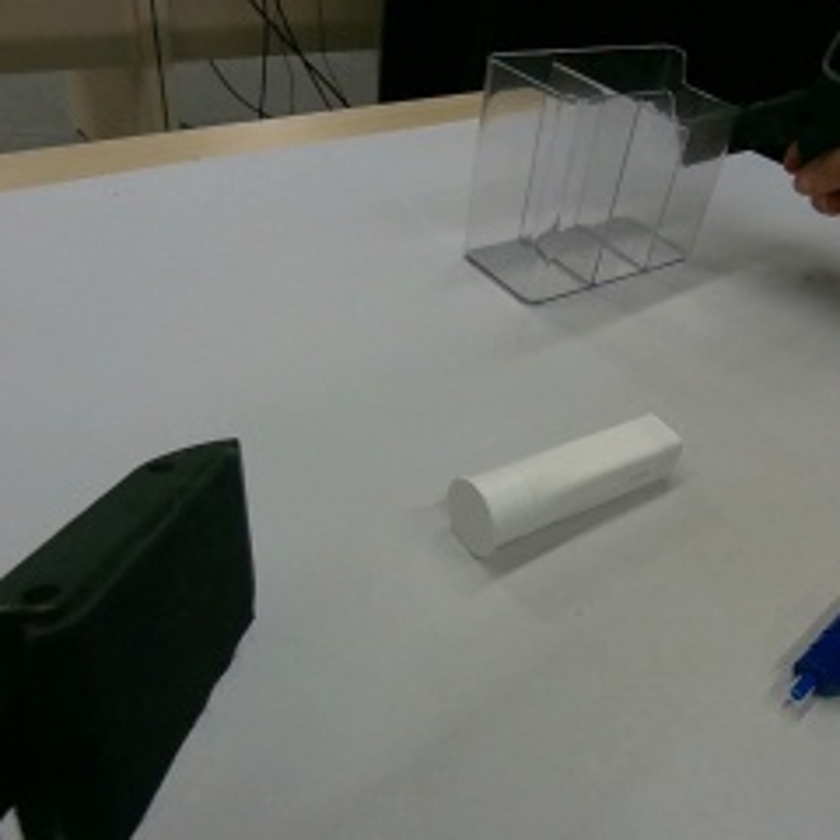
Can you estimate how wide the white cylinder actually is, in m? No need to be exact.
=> 0.02
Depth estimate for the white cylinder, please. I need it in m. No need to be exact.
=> 0.24
